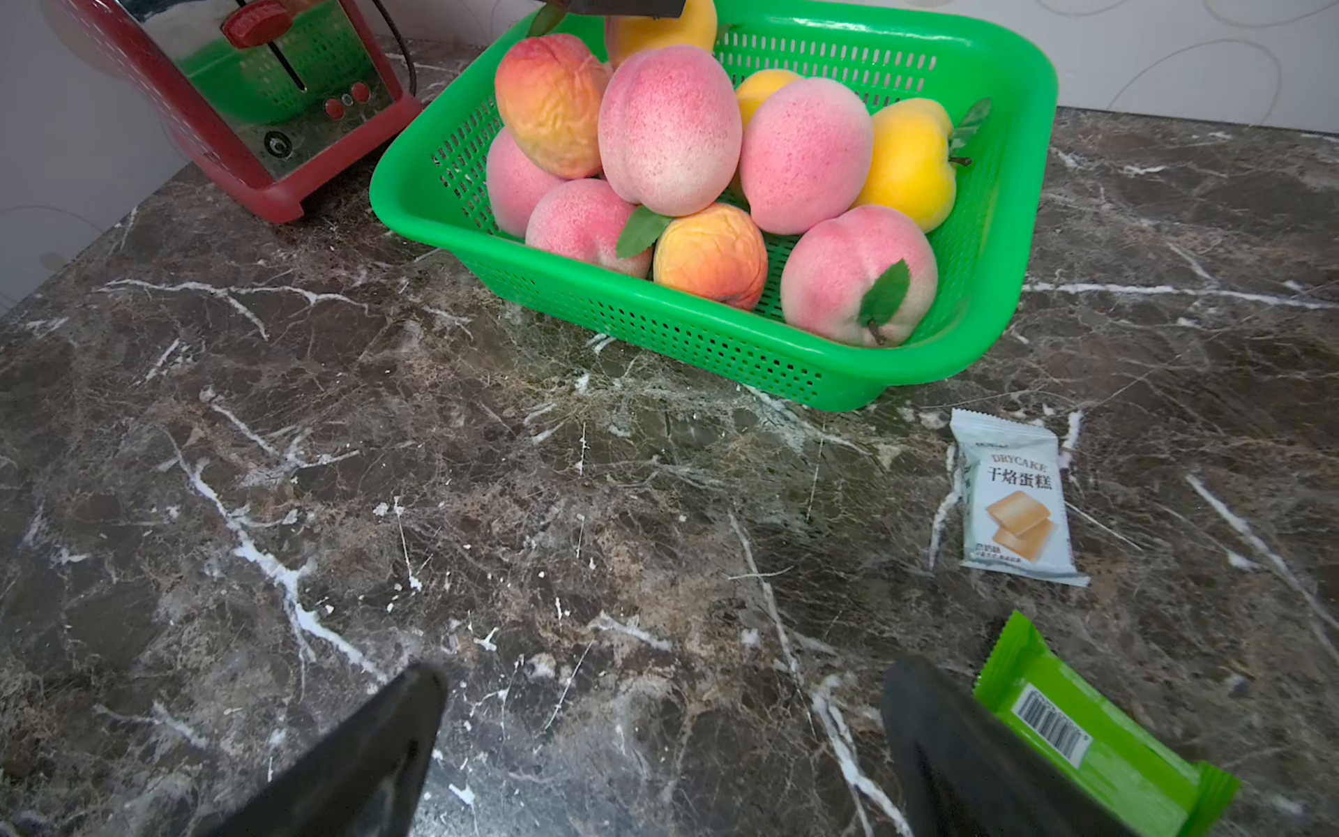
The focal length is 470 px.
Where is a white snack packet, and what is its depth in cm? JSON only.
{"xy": [1015, 524], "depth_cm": 23.4}
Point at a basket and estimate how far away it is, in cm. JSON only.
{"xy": [895, 54], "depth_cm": 31.3}
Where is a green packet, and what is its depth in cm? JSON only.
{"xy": [1164, 794], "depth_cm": 18.1}
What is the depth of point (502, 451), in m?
0.309
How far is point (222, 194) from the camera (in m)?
0.495
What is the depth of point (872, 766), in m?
0.210
